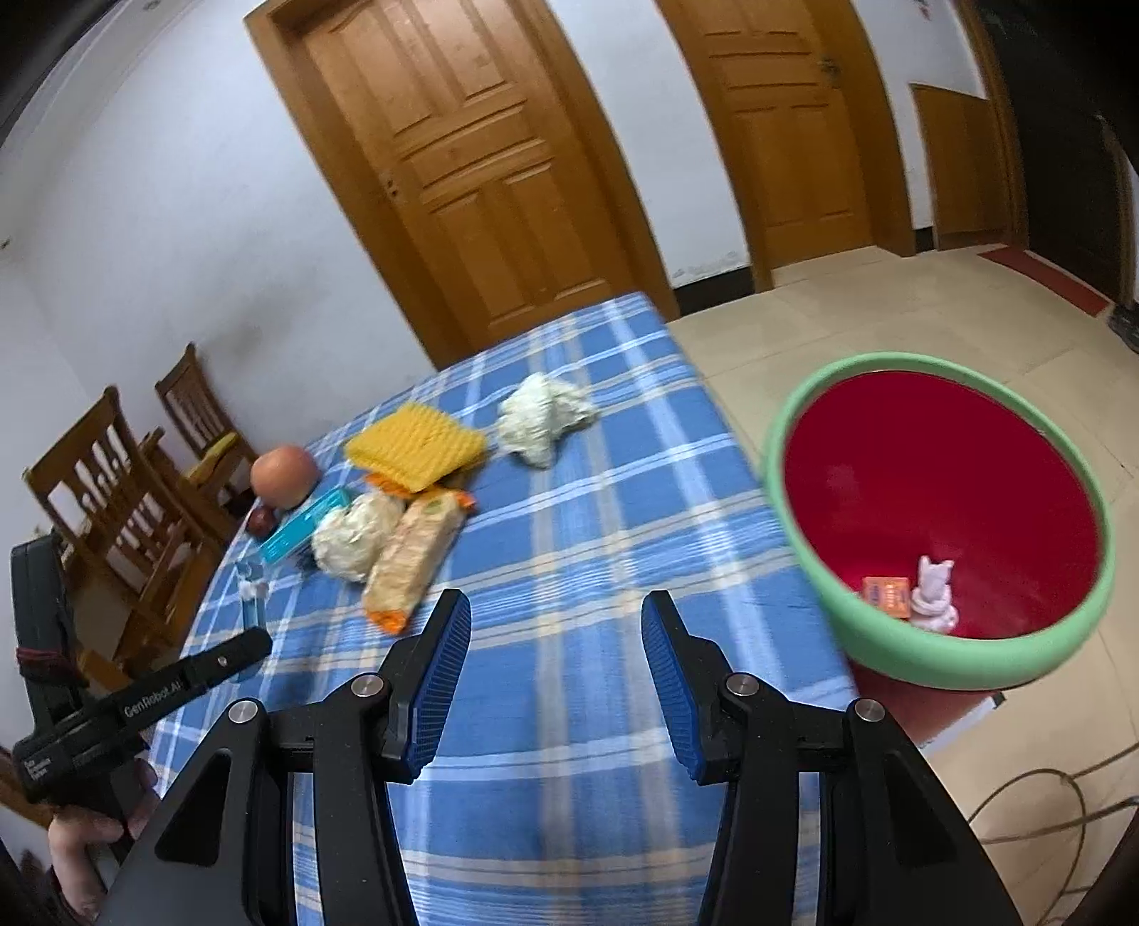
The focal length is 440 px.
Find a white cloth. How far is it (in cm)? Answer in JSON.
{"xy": [543, 407], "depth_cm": 26.6}
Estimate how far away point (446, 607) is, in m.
0.11
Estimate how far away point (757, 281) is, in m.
1.50
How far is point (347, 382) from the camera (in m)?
1.65
